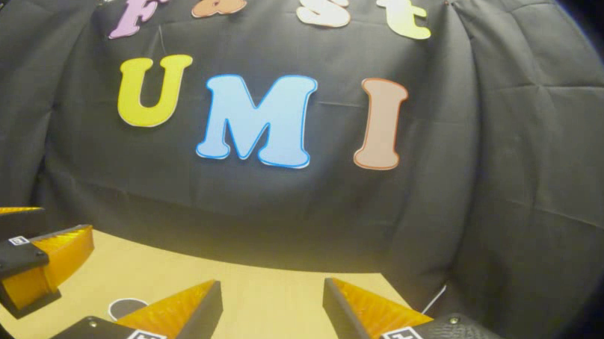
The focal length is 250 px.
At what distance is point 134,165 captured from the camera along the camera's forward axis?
2.262 ft

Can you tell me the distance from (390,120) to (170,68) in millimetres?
759

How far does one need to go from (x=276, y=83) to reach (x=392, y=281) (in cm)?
81.4

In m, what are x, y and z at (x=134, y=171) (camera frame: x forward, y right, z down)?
(0.689, -0.579, 0.001)

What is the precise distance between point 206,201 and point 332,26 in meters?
0.791

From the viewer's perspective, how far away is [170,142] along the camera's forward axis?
2.303 feet

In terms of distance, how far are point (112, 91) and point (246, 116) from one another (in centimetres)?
57.5

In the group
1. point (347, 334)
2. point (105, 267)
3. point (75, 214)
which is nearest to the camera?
point (347, 334)

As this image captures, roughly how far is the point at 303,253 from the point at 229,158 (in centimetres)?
40.2

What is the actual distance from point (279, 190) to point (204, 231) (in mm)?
295

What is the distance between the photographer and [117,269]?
42.3 centimetres

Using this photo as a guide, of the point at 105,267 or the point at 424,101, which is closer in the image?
the point at 105,267

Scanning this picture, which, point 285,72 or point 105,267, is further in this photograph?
point 285,72

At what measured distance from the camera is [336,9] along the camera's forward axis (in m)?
0.693

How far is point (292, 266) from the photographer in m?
0.706

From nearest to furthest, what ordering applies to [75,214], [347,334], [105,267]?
[347,334] → [105,267] → [75,214]

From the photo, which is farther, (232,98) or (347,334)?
(232,98)

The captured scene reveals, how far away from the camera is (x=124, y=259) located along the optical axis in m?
0.489

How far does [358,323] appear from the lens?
0.278ft

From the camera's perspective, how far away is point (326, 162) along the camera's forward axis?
67.5cm

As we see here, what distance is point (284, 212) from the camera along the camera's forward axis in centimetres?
69.5

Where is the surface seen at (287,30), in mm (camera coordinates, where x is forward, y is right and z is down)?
(689, -33, -538)

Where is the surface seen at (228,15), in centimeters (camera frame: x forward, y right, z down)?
(68.9, -24.8, -65.8)
